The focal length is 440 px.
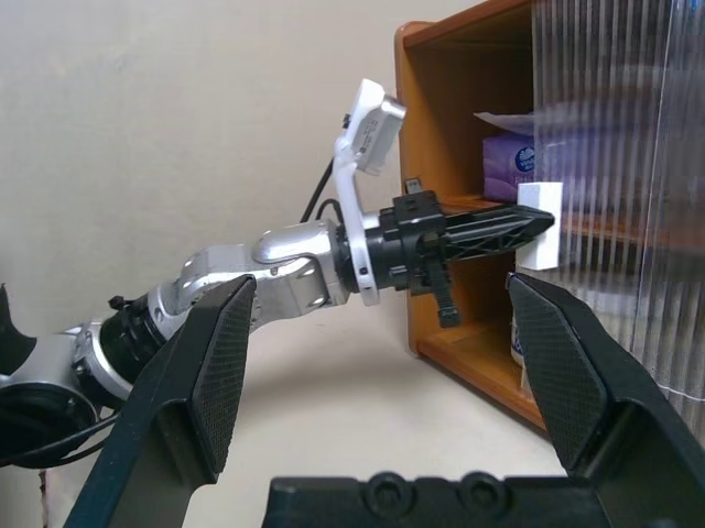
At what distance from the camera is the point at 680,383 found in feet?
0.757

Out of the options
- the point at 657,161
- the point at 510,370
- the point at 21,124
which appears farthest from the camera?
the point at 21,124

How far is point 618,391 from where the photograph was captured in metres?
0.067

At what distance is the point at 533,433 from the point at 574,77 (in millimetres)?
260

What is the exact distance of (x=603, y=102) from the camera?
231 mm

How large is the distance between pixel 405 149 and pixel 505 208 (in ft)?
0.443

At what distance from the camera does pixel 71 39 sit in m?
0.774

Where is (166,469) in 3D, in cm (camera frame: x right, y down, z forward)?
(-2.8, 3.3, 6.7)

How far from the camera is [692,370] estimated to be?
223 millimetres

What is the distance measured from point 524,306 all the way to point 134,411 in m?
0.083

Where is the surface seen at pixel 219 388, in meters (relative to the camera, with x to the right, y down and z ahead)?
(-0.023, 0.023, 0.079)

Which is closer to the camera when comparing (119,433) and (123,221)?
(119,433)

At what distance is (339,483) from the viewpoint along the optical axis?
0.201 ft

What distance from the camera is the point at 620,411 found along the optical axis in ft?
0.218

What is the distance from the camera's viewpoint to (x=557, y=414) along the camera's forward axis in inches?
3.22

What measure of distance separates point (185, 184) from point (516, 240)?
0.772 metres

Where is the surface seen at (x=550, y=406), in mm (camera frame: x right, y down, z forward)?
(41, 29, 86)

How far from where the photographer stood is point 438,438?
0.349 meters

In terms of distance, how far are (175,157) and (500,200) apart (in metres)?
0.712

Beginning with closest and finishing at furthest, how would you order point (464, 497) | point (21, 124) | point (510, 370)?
point (464, 497) < point (510, 370) < point (21, 124)

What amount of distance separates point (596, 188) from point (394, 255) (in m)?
0.120

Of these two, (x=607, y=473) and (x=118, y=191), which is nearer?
(x=607, y=473)

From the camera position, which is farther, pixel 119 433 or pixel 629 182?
pixel 629 182
